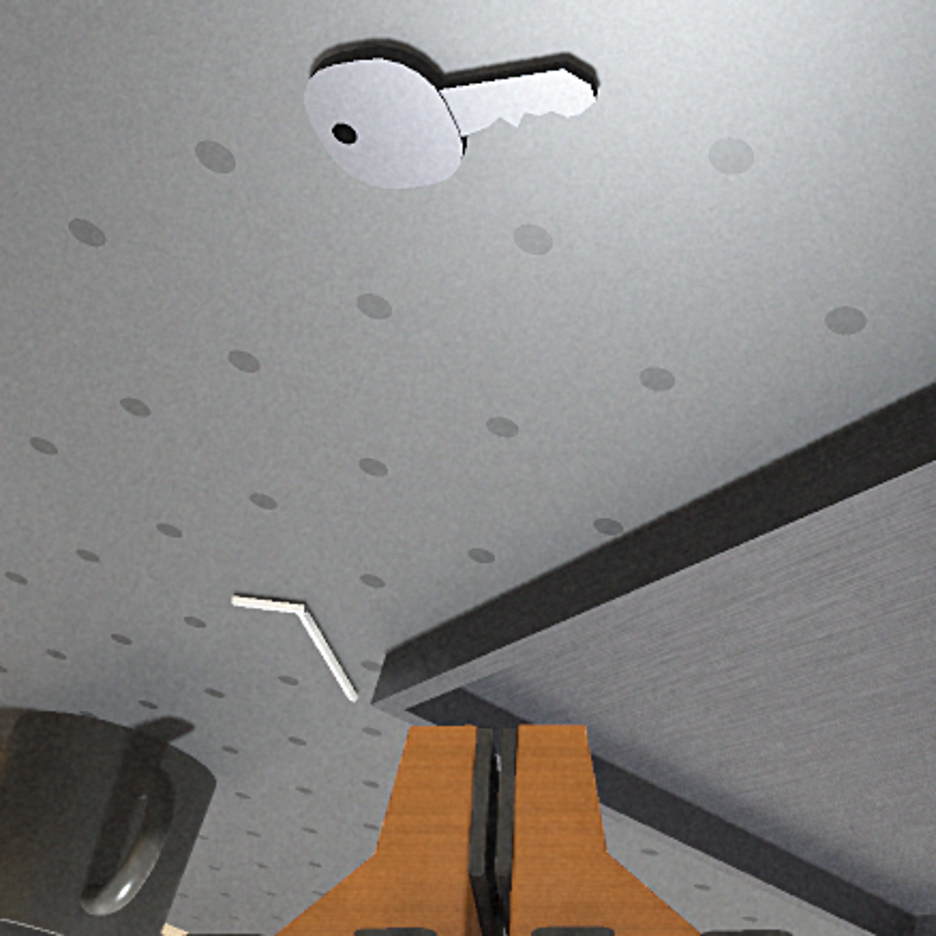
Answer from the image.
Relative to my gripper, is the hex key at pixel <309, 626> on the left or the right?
left

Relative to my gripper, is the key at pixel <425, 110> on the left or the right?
left

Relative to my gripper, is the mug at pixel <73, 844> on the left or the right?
left

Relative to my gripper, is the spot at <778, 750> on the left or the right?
right

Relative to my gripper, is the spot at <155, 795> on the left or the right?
left

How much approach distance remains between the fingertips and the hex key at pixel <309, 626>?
13.8 cm

